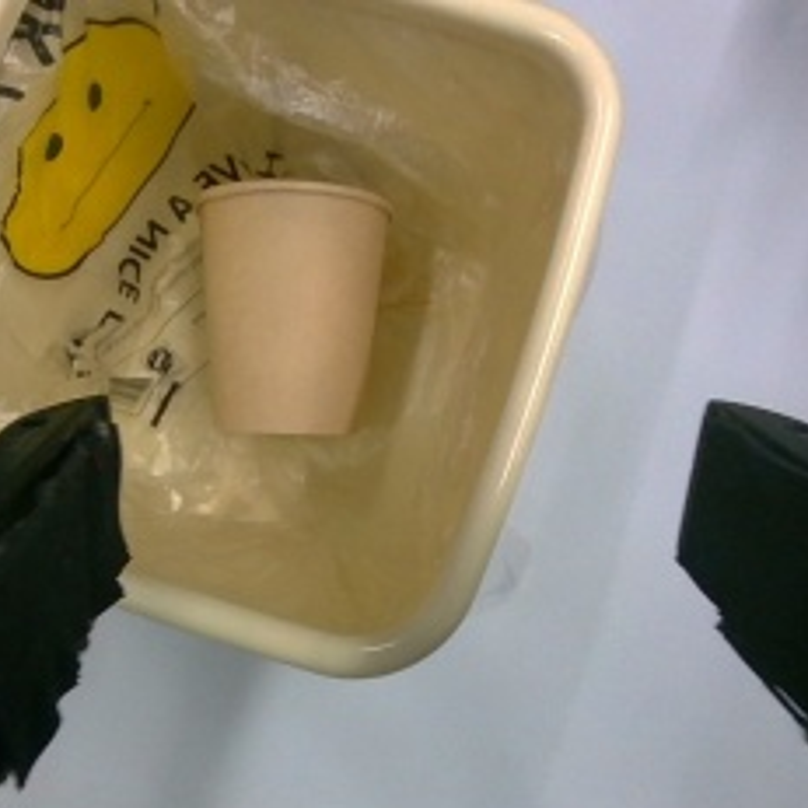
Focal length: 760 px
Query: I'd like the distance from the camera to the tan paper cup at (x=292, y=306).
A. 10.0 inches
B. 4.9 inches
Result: A. 10.0 inches
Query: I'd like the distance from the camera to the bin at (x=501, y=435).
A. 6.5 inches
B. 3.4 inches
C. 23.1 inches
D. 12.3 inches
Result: A. 6.5 inches
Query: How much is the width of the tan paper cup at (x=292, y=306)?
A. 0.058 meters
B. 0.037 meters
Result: A. 0.058 meters
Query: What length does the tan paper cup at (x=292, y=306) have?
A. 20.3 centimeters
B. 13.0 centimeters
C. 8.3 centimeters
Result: C. 8.3 centimeters
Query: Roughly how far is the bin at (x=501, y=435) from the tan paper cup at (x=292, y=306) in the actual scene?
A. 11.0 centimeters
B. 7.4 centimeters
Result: A. 11.0 centimeters
